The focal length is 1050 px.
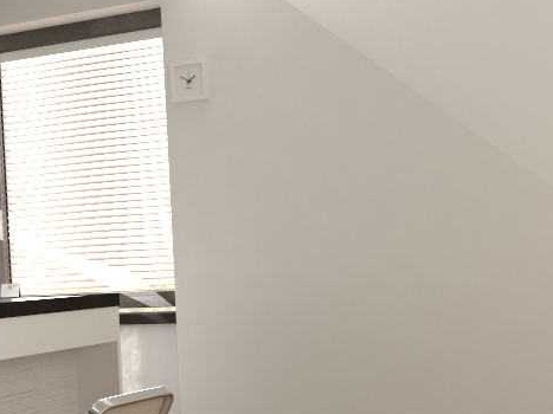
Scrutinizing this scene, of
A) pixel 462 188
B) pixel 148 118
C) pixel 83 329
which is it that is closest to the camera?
pixel 83 329

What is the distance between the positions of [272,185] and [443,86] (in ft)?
2.71

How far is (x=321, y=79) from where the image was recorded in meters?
4.50

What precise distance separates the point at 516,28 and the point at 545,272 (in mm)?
952

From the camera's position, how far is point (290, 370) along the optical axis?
14.8 feet

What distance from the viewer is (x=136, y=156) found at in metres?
5.18

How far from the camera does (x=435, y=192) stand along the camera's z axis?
14.1ft

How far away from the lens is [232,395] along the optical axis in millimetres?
4609

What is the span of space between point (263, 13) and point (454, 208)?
1.19 meters

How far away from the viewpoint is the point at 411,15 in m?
4.36

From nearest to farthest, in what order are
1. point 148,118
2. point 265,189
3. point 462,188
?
point 462,188 < point 265,189 < point 148,118

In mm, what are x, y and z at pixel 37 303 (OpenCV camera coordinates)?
(-861, 346, 3724)

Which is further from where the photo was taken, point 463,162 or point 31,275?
point 31,275

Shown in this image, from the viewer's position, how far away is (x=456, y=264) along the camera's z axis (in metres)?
4.25

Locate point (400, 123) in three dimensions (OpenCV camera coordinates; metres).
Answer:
(0.50, -0.34, 4.36)

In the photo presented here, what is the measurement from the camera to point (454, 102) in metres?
4.28

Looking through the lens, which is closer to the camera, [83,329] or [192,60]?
[83,329]

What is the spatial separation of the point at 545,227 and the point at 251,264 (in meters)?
1.25

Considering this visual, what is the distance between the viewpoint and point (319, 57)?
451cm

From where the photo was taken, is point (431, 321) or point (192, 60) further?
point (192, 60)

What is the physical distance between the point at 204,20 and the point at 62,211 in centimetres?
131

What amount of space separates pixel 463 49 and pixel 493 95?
0.73 ft

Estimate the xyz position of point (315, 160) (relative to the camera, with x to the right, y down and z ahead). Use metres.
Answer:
(0.16, -0.20, 4.50)
